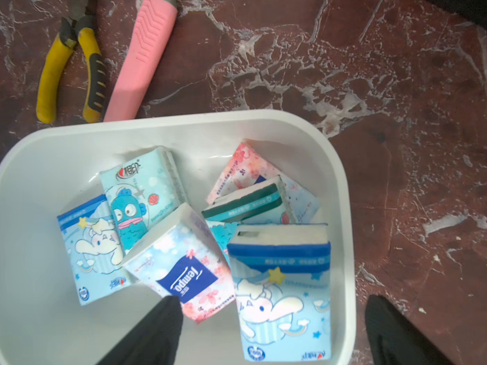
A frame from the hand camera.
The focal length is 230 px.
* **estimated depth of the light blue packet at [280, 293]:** 4.7 inches.
